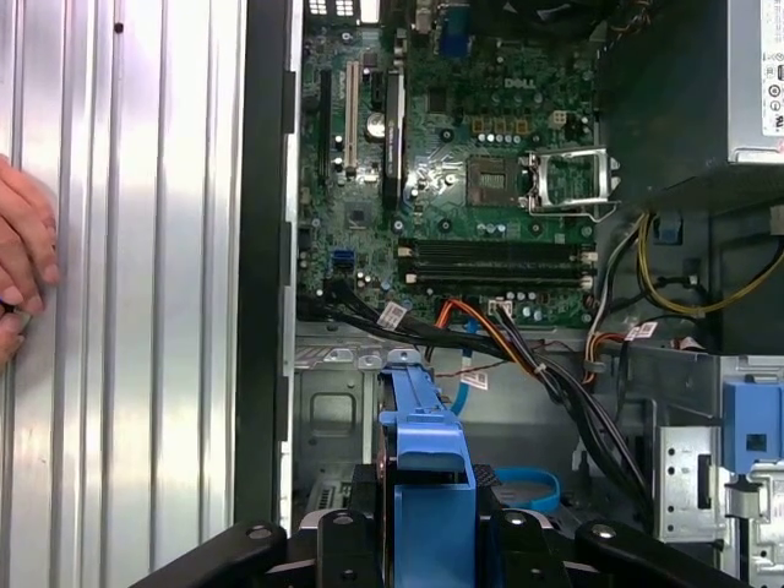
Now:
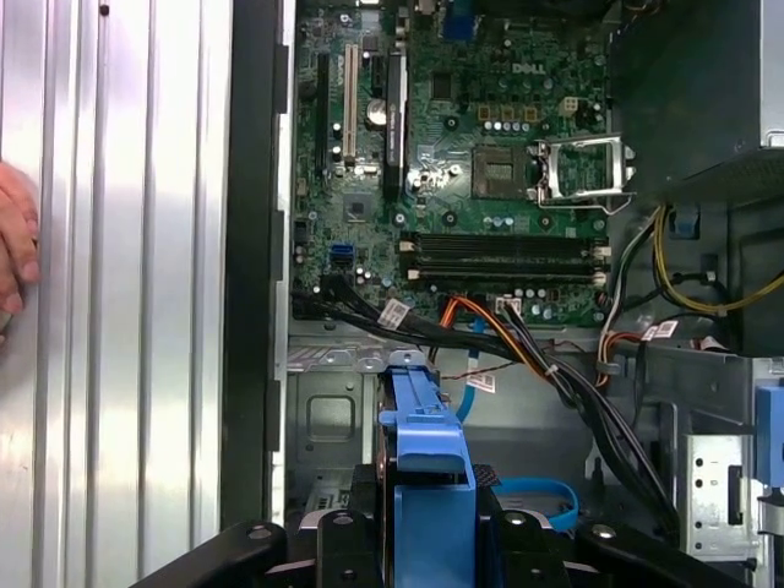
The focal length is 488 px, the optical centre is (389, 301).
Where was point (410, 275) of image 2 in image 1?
[408, 278]
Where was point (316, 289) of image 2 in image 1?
[319, 292]
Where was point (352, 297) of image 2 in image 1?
[353, 299]
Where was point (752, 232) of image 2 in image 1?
[732, 238]
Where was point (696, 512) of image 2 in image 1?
[668, 497]
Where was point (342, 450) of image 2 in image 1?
[343, 444]
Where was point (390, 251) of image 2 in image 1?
[388, 256]
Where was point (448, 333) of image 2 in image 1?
[444, 334]
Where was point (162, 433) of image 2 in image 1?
[173, 428]
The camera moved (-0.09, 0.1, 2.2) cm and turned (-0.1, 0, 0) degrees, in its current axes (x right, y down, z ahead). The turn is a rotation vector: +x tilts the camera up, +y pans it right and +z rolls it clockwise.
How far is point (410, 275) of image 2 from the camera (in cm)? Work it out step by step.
Same point in image 1: (408, 278)
Lens distortion: small
Corrected for the turn = (408, 278) rotated by (0.1, 0, 0) degrees = (408, 277)
Disparity in x = 408 - 410 = -2 px, too small to triangulate
Estimated depth ≈ 35.3 cm
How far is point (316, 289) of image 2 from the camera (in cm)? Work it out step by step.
Same point in image 1: (319, 292)
Lens distortion: small
Corrected for the turn = (319, 292) rotated by (0.1, 0, 0) degrees = (319, 291)
Disparity in x = 319 - 316 = 3 px, too small to triangulate
Estimated depth ≈ 36.0 cm
